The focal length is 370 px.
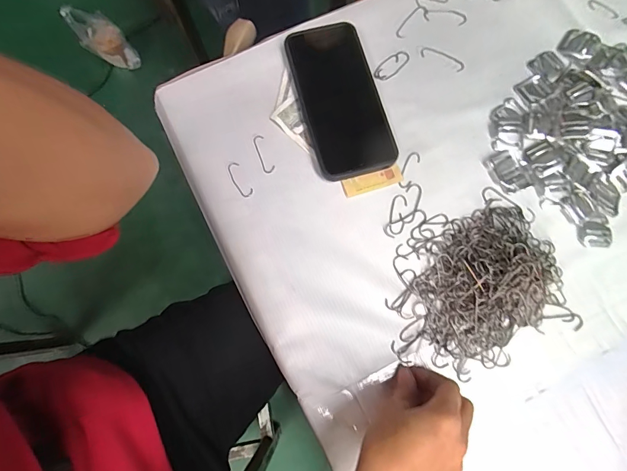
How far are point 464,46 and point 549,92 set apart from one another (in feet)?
0.343

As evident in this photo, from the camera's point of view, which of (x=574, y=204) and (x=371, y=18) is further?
(x=371, y=18)

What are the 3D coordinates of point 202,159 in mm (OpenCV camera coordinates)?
(-117, -79, 393)

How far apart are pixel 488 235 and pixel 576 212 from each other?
0.339 feet

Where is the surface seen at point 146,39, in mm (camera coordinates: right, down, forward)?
(-627, -733, 1398)

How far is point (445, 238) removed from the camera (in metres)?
0.373

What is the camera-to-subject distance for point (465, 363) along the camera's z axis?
1.129 feet

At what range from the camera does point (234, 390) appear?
0.407 meters

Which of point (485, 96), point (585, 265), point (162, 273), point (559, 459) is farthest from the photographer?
point (162, 273)

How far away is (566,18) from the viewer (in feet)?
1.421

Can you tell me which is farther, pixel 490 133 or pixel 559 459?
pixel 490 133

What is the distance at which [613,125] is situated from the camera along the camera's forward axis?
0.388m

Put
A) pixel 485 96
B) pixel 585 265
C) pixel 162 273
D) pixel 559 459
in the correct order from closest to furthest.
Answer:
1. pixel 559 459
2. pixel 585 265
3. pixel 485 96
4. pixel 162 273

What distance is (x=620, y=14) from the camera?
1.433 feet

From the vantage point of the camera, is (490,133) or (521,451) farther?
(490,133)

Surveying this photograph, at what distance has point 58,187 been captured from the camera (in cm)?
14.5

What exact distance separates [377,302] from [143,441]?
237 millimetres

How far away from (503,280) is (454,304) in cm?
4.8

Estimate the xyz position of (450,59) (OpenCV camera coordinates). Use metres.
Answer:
(0.153, -0.197, 0.419)

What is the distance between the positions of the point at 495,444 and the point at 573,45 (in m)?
0.429

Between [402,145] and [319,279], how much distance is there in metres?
0.164

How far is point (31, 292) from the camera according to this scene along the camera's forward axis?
110.8 cm

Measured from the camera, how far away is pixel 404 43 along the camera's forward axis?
0.424 meters
